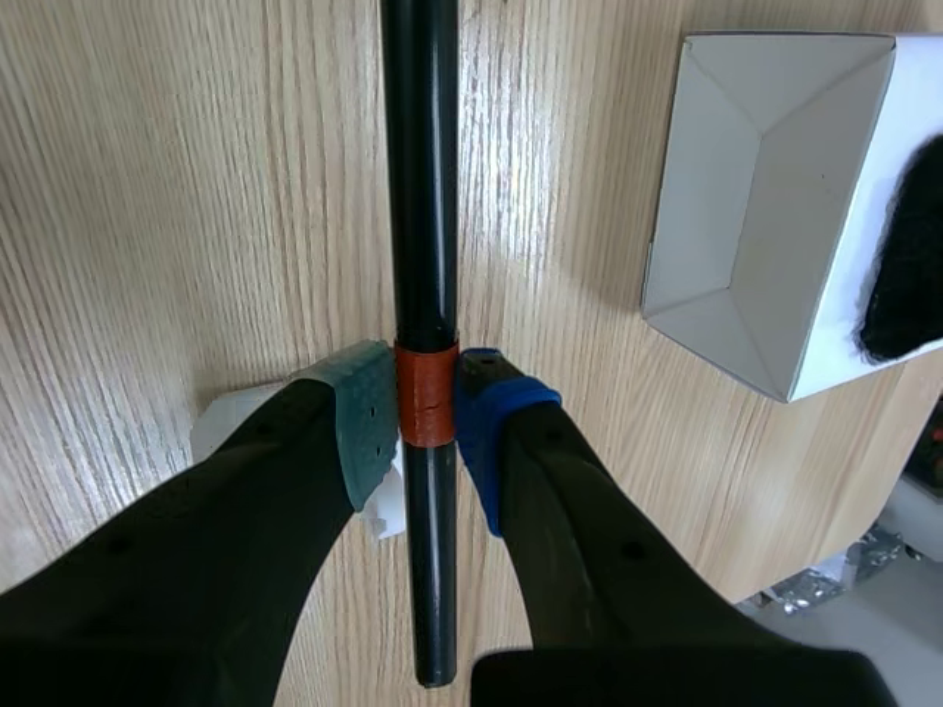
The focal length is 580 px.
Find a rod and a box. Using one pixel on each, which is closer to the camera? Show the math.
Rod: pixel (423, 221), depth ≈ 9.2 cm
Box: pixel (781, 206), depth ≈ 18.3 cm
Comparison: 9.2 < 18.3
Closer to the camera: rod
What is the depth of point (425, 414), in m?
0.107
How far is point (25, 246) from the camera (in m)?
0.150
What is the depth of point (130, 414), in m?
0.184
